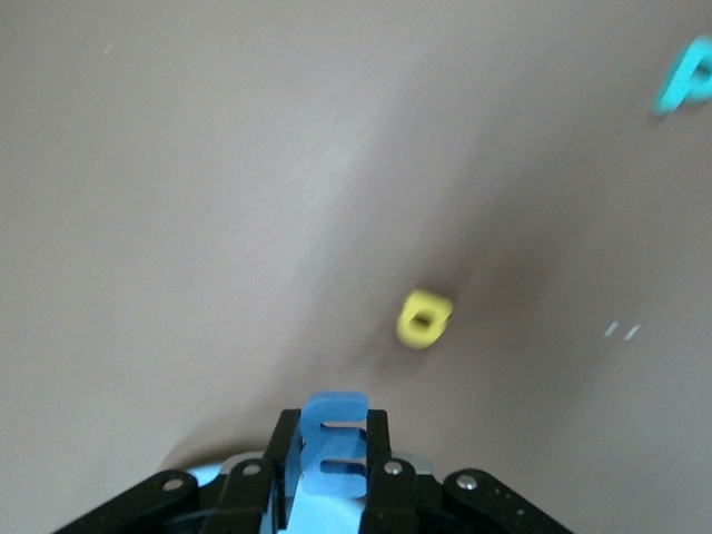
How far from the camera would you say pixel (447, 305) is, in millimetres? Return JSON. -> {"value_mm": 236}
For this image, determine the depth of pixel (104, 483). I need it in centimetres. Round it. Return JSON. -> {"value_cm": 27}
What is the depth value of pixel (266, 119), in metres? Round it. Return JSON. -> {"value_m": 0.23}
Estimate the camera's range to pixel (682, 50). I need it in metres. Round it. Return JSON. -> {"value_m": 0.21}
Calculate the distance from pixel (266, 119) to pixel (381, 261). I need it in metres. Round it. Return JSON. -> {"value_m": 0.10}
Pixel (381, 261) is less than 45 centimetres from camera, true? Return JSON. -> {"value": true}
